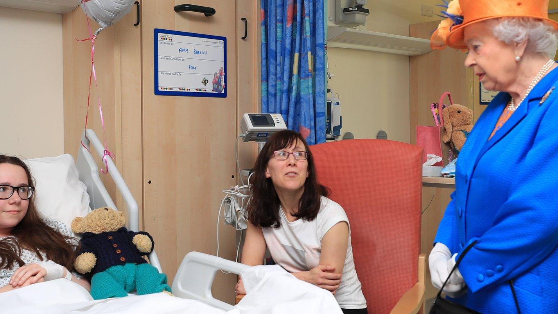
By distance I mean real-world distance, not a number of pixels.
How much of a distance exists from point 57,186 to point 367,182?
49.1 inches

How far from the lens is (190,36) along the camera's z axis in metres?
2.78

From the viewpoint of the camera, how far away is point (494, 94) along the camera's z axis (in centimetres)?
459

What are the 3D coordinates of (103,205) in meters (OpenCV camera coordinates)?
(-0.74, 0.20, 2.31)

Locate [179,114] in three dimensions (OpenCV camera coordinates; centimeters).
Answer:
(-49, -21, 275)

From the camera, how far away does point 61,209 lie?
2166mm

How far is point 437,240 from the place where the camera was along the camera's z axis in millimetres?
1658

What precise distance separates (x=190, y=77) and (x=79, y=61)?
54cm

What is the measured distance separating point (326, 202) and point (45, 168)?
3.77 feet

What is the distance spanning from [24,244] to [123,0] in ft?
3.35

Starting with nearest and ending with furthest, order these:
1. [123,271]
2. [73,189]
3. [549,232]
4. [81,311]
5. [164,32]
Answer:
[549,232] → [81,311] → [123,271] → [73,189] → [164,32]

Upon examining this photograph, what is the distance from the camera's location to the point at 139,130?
260 cm

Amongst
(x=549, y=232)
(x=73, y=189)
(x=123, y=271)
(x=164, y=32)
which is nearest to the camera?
(x=549, y=232)

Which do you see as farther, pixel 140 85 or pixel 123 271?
pixel 140 85

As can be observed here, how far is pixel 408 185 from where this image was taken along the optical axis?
7.08 ft

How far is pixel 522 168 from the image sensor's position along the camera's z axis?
4.28ft

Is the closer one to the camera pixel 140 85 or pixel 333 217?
pixel 333 217

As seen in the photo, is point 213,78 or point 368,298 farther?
point 213,78

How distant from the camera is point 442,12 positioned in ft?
5.05

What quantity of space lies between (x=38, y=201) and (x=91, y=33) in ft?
2.71

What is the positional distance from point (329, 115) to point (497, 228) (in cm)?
197

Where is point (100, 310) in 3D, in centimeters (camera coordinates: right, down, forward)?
(-46, 39, 141)

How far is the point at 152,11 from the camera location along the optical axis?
2.63m
